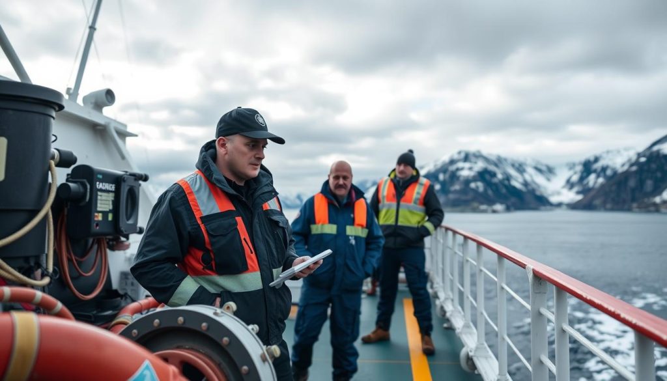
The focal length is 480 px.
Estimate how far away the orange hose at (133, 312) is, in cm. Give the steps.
Endpoints: (108, 329), (155, 300)
Real span ≈ 30.6 cm
Span in the image = √((155 − 108)² + (329 − 300)²) = 55 px
Depth = focal length × real span / span in the image = 480 × 30.6 / 55 = 267.1 cm
